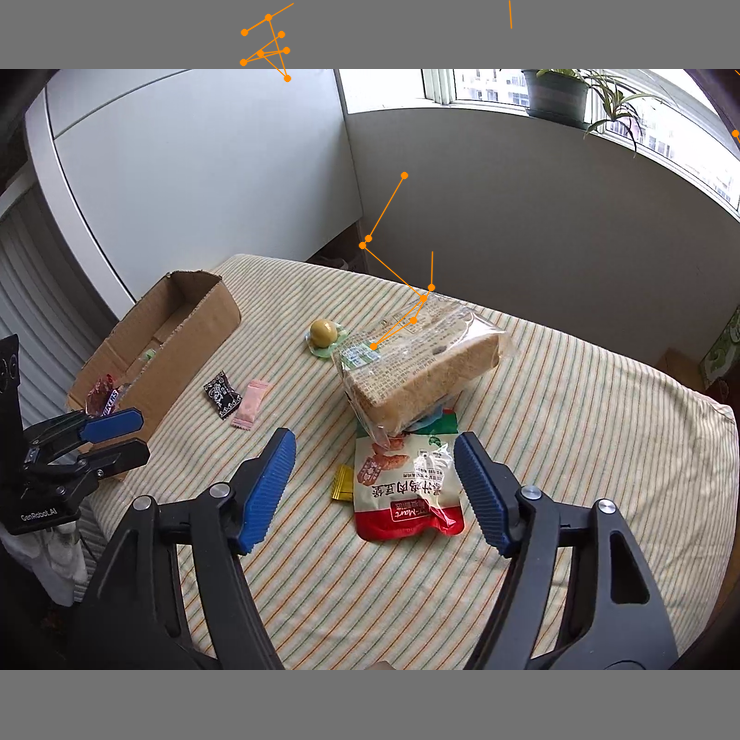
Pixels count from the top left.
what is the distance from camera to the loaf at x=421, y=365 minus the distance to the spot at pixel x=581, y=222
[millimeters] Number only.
-254
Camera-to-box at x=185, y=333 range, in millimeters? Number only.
244
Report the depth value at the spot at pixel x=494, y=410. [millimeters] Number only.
207
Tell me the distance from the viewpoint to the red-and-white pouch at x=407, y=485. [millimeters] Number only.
169
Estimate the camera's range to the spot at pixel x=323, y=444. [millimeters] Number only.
212
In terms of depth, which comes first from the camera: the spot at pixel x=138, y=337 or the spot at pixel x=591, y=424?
spot at pixel x=591, y=424
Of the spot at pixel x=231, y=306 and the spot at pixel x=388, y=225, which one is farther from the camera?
spot at pixel x=388, y=225
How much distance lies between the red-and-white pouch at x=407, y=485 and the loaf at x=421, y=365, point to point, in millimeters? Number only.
78
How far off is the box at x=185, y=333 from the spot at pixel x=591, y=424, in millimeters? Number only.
385
